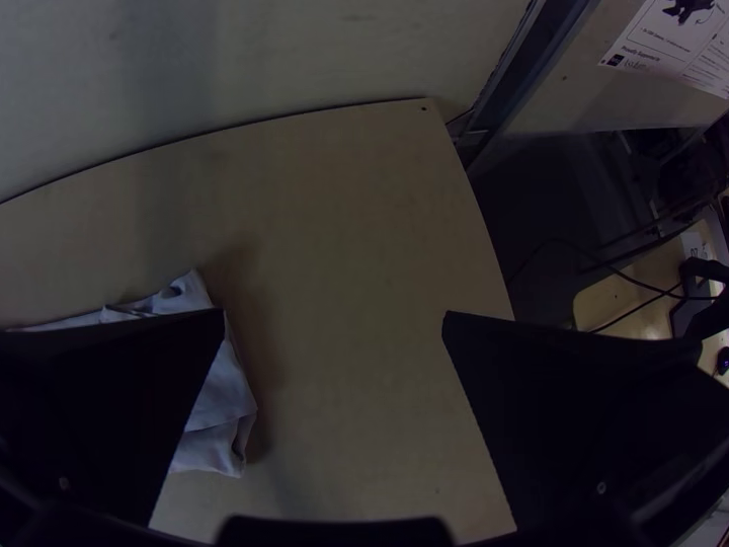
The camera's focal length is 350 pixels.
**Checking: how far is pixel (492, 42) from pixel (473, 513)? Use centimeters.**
61.4

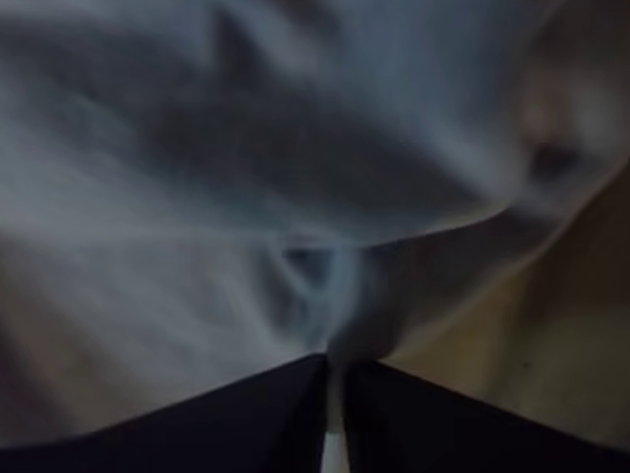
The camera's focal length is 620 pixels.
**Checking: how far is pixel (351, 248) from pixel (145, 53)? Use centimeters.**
4.3

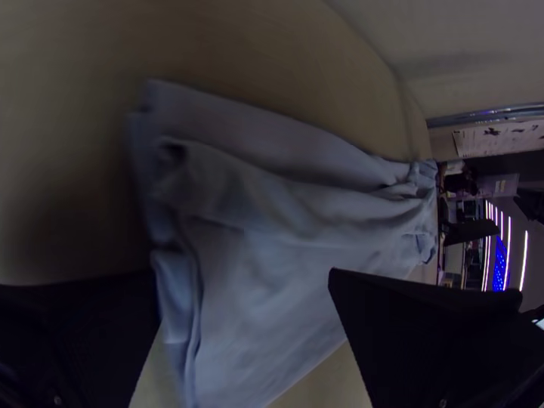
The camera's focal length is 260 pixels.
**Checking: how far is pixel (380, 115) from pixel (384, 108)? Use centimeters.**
4.0

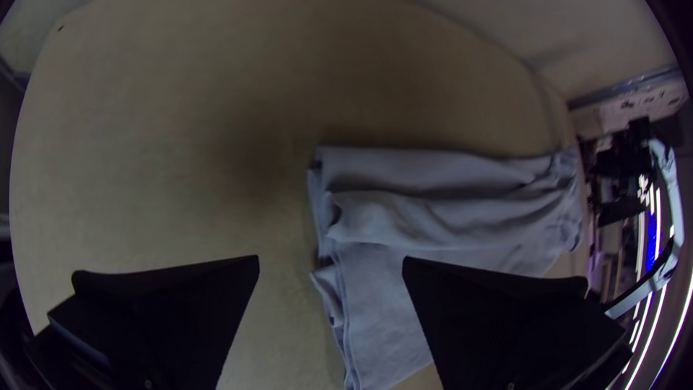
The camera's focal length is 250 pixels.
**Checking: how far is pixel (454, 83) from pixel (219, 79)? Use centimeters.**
25.4

